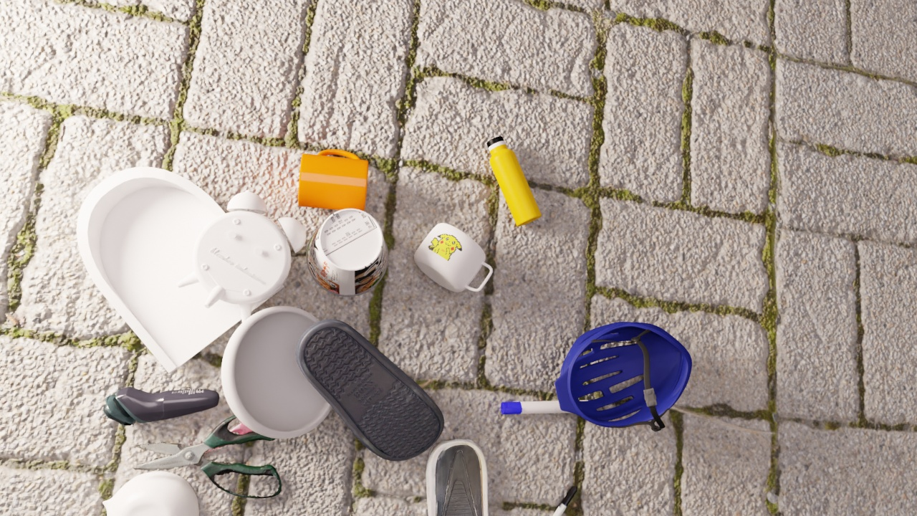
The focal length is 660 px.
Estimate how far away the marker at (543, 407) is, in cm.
100.7
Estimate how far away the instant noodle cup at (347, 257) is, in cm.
94.0
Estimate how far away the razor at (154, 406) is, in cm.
89.4
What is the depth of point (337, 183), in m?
0.946
